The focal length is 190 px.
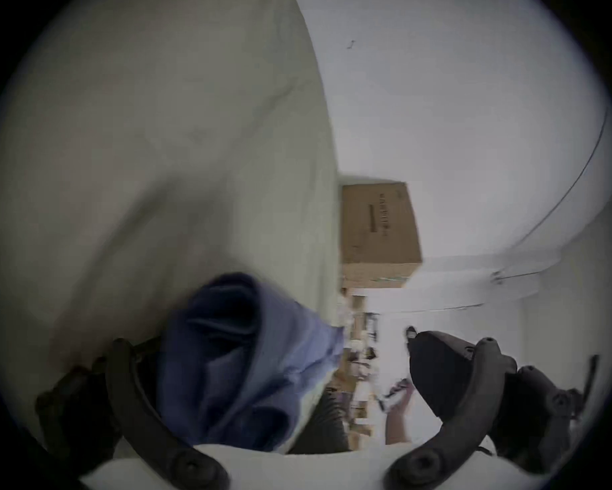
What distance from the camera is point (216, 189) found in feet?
0.337

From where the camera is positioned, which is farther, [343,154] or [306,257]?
[343,154]

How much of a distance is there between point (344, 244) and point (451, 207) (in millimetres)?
1089

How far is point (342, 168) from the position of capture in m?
1.168

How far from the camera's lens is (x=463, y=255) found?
1.973m

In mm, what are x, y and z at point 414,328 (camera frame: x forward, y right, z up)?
(433, 296, -229)

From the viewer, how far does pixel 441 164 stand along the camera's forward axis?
0.979m

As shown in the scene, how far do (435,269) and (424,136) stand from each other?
1.970m

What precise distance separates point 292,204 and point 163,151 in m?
0.184

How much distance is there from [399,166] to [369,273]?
723mm

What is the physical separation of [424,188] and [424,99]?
69.7 centimetres

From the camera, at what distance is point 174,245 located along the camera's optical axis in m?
0.075

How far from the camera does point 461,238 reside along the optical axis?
5.423 ft

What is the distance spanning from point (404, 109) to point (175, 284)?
3.674ft

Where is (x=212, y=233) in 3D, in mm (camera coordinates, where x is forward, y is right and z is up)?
(101, -54, 7)

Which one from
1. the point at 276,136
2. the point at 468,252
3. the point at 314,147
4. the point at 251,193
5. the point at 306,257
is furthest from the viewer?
the point at 468,252

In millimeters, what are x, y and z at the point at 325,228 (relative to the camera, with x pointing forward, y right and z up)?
(517, 54, 45)

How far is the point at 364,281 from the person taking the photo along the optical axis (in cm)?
127.4

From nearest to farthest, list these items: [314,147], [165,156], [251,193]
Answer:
[165,156], [251,193], [314,147]

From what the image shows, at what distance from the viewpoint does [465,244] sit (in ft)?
5.692

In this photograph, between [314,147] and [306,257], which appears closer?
[306,257]

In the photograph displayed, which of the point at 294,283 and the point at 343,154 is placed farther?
the point at 343,154

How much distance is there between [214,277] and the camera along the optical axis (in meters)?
0.102
